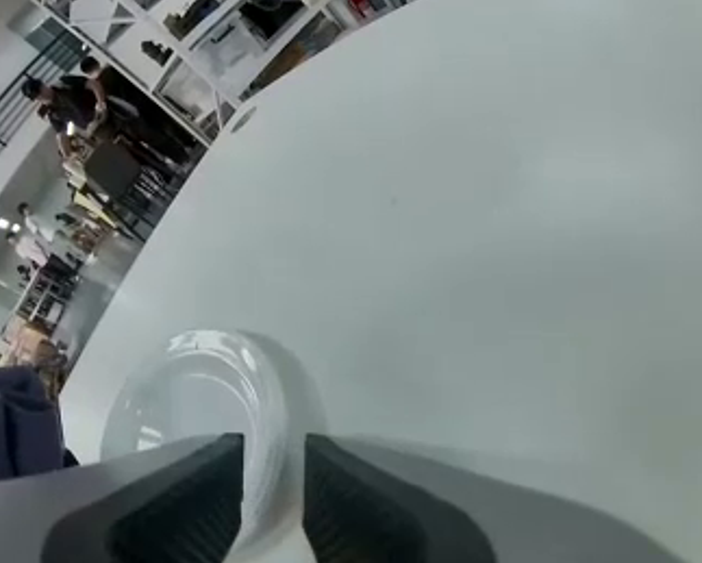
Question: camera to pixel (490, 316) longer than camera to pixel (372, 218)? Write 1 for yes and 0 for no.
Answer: 0

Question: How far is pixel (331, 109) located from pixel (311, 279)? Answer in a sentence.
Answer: The actual distance between pixel (331, 109) and pixel (311, 279) is close to 19.3 cm.

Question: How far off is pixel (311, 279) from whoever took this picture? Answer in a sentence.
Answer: The range from the camera to pixel (311, 279) is 19.5 cm.

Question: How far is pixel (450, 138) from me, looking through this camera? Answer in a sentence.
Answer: In camera coordinates, pixel (450, 138) has a depth of 18.5 cm.

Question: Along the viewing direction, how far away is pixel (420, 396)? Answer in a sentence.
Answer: The photo places pixel (420, 396) at a depth of 12.6 cm.

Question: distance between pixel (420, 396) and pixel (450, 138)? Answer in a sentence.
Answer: Between pixel (420, 396) and pixel (450, 138), the distance is 14.4 cm.

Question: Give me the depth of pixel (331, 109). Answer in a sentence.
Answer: The depth at pixel (331, 109) is 29.5 cm.

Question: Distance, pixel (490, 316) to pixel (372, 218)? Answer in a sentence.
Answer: Measured point to point, pixel (490, 316) and pixel (372, 218) are 9.1 cm apart.

